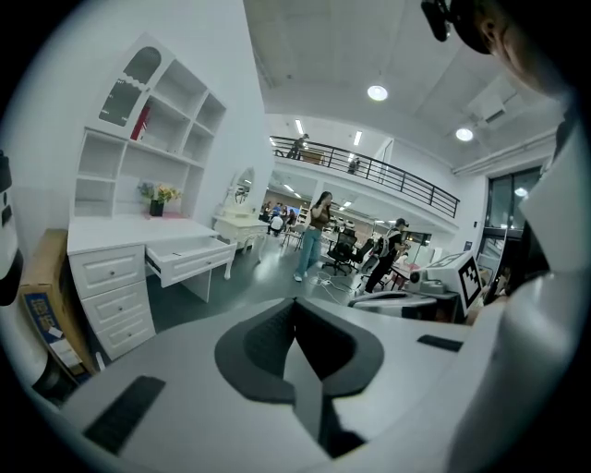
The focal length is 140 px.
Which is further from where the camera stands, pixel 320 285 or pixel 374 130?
pixel 374 130

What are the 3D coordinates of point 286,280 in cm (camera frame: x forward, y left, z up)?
(234.3, 12.4, -81.8)

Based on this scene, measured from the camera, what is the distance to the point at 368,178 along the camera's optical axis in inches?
167.88

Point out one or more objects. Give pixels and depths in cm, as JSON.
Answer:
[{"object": "open drawer", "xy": [189, 259], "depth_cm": 64.0}]

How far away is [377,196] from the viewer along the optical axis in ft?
13.411

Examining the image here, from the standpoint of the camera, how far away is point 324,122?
189.57 inches

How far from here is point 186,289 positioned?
4.074 feet

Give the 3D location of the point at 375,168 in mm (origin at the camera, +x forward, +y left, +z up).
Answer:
(4285, -2893, 2302)

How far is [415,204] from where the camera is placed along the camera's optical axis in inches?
147.24

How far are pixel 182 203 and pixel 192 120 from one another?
0.801m

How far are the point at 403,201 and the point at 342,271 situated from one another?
314.9 centimetres

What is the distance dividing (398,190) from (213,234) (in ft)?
17.336

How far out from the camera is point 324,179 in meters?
4.310

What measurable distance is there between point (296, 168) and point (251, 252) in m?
3.132

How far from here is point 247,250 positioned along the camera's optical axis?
117.79 inches

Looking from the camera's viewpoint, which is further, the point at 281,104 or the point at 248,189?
the point at 281,104

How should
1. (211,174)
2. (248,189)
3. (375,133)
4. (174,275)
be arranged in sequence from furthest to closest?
(375,133) → (248,189) → (211,174) → (174,275)

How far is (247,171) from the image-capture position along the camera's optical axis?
6.874 ft
